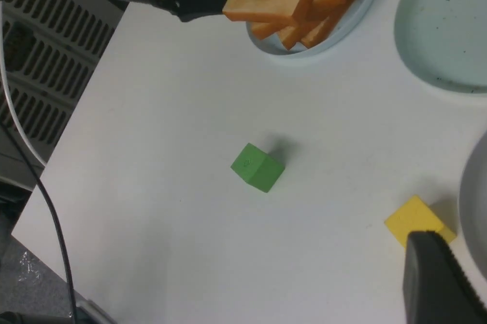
What width must the gripper clear to close on the green cube?
Answer:
Around 47 mm.
What's the depth to the green cube?
Answer:
Around 444 mm.
